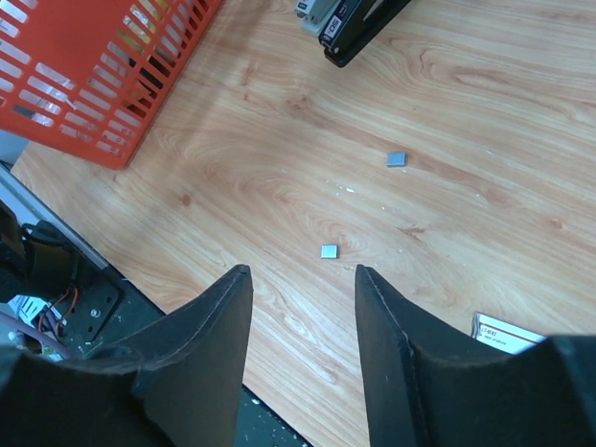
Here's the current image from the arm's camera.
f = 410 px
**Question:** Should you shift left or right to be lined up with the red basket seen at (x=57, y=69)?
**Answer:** left

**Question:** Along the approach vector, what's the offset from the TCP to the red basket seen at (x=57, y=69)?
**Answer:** 29.8 cm

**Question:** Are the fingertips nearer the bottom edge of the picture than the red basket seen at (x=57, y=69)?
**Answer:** yes

